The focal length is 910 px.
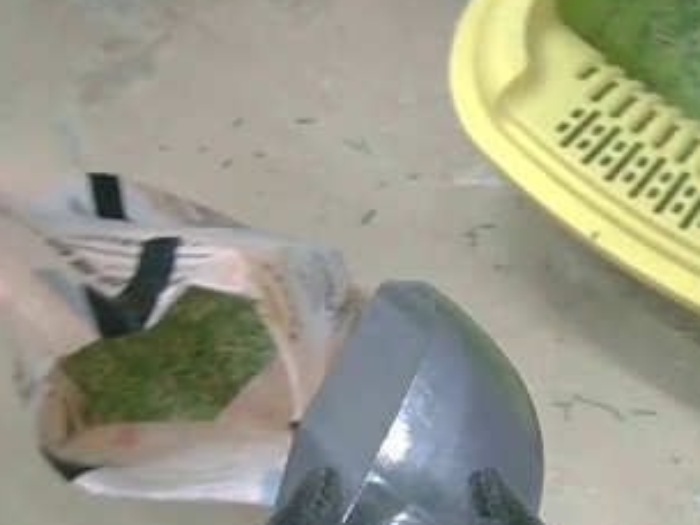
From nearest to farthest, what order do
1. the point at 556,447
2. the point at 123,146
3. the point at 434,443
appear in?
the point at 434,443 → the point at 556,447 → the point at 123,146

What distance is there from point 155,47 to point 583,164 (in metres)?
0.331

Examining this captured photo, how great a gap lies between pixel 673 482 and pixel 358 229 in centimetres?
23.1

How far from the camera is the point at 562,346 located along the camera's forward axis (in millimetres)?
488

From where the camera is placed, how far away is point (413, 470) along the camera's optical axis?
0.158 metres

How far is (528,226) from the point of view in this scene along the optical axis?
1.689 ft

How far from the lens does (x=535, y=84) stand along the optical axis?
42.9 cm

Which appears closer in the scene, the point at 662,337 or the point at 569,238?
the point at 662,337

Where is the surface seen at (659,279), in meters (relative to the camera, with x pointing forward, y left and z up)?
(0.397, -0.138, -0.008)

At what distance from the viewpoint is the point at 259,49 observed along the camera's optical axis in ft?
1.983

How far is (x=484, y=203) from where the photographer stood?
52.7 cm

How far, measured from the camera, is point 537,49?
0.434 meters

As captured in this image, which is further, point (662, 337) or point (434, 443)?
point (662, 337)

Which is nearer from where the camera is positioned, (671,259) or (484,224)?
(671,259)

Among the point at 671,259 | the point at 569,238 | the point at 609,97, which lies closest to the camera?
the point at 671,259

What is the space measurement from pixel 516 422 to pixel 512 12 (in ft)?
0.989

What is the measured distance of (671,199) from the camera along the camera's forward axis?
40.2cm

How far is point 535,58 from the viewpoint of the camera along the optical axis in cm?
43.2

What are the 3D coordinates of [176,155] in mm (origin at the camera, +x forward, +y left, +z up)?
(598, 109, 66)

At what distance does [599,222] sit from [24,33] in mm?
444

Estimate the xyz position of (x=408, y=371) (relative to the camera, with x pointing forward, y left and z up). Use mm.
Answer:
(172, -11, -21)

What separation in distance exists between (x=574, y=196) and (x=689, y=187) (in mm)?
51

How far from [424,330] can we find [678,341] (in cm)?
33.3
